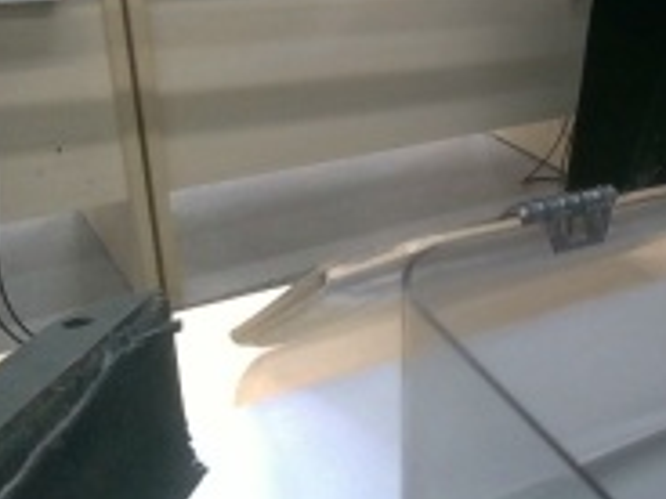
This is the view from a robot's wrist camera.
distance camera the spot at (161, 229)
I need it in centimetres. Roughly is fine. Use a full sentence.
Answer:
Measured from the camera, the spot at (161, 229) is 149 centimetres away.
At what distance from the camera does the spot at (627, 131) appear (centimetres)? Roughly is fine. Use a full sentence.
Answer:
The spot at (627, 131) is at a depth of 140 centimetres.
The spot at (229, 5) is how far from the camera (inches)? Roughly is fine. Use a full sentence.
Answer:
The estimated depth of the spot at (229, 5) from the camera is 54 inches.
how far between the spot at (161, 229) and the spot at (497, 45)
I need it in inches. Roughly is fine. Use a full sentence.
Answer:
The distance of the spot at (161, 229) from the spot at (497, 45) is about 30 inches.
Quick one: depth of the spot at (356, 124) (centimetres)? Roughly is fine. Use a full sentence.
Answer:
In camera coordinates, the spot at (356, 124) has a depth of 157 centimetres.
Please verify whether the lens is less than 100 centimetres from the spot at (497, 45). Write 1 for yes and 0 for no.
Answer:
0
